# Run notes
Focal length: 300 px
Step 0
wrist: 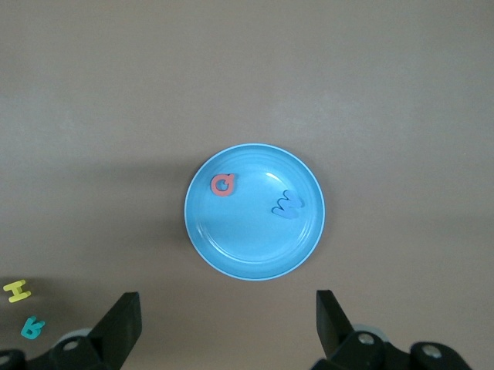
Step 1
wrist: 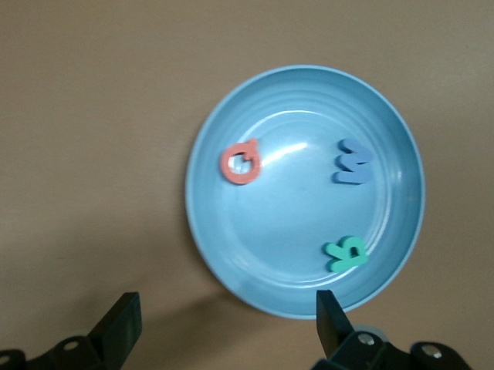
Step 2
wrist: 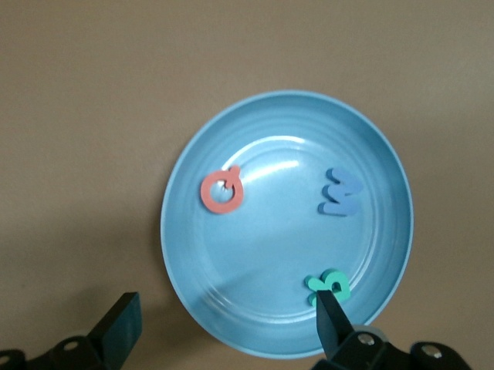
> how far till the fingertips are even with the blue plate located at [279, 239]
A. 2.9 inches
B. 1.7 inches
A
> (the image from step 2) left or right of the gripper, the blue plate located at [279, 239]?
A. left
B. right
B
